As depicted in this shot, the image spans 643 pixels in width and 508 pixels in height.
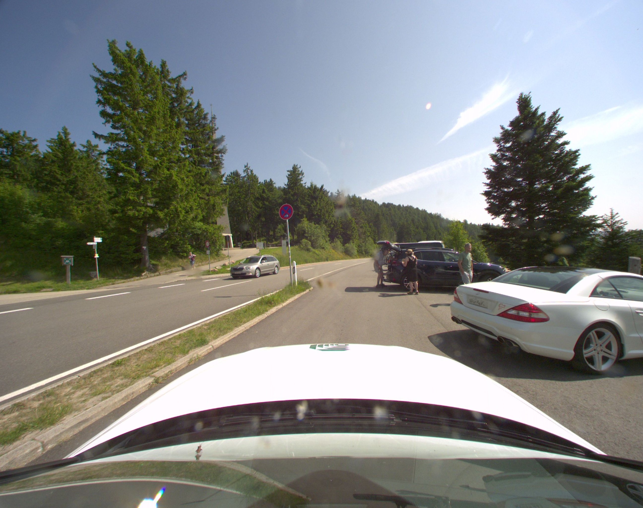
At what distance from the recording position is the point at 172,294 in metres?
9.57

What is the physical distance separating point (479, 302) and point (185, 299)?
8.60 meters

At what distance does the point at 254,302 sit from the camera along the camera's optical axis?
6.88 meters

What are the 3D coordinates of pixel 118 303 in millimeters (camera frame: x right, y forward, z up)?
(-6773, 7848, -1639)

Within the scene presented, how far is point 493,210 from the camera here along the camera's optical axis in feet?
54.0

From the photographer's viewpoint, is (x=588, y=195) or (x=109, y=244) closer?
(x=588, y=195)

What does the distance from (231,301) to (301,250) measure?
38126 mm

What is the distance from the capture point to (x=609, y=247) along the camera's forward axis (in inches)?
802

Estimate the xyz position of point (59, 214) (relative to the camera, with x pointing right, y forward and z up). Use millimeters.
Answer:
(-25495, 22975, 3554)

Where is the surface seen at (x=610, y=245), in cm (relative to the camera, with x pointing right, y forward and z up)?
(2421, 2051, 56)

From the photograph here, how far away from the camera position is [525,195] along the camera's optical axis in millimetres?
14171

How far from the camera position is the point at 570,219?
43.5ft

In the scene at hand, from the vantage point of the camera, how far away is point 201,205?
2610 cm

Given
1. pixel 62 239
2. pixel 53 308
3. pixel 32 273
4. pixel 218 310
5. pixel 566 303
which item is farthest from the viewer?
pixel 62 239

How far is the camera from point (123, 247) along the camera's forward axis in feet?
62.4

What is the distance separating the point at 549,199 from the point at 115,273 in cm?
3032

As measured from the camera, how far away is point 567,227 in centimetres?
1344

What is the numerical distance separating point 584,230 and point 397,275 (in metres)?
13.4

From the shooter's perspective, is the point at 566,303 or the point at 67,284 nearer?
the point at 566,303

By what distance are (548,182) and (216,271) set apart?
24.5 m

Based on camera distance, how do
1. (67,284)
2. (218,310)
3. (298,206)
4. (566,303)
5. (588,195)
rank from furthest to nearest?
(298,206)
(67,284)
(588,195)
(218,310)
(566,303)

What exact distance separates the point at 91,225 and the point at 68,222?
446 centimetres

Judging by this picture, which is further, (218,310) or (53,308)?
(53,308)
